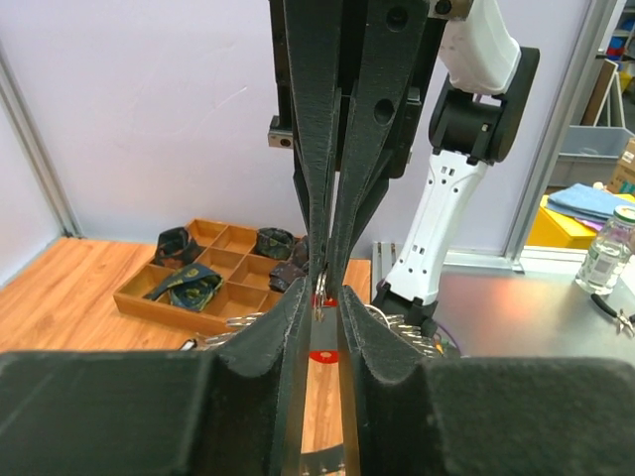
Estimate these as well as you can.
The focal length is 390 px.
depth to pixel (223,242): 32.8 inches.
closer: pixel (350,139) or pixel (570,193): Pixel (350,139).
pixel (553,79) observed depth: 25.2 inches.
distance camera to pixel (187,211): 34.5 inches.
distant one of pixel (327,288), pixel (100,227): Pixel (100,227).
